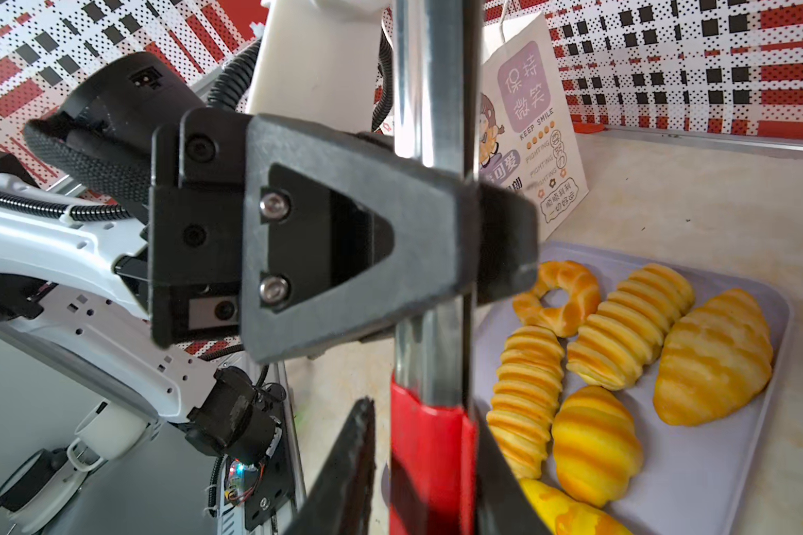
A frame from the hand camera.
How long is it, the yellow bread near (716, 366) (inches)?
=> 4.3 in
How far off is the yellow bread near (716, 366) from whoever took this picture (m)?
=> 0.282 m
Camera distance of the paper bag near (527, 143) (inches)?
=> 18.3 in
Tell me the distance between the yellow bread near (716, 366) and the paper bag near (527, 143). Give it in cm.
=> 29.5 cm
